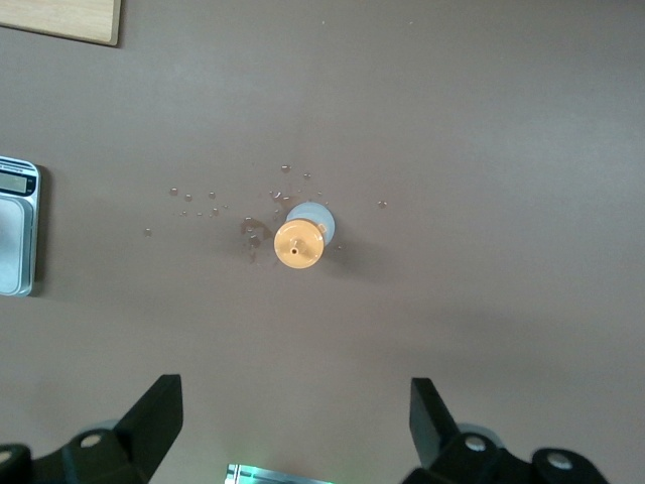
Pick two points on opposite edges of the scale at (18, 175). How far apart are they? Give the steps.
True size ≈ 19.7 cm
Edge pixels: (20, 160), (20, 295)
Size in pixels = 295 − 160 = 135 px
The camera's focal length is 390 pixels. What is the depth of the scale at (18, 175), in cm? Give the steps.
Depth = focal length × true size ÷ size in pixels = 390 × 19.7 ÷ 135 = 56.9 cm
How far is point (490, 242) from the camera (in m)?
0.564
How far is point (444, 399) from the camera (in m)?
0.608
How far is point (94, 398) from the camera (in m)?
0.633
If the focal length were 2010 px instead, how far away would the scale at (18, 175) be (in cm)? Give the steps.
Depth = focal length × true size ÷ size in pixels = 2010 × 19.7 ÷ 135 = 293.3 cm
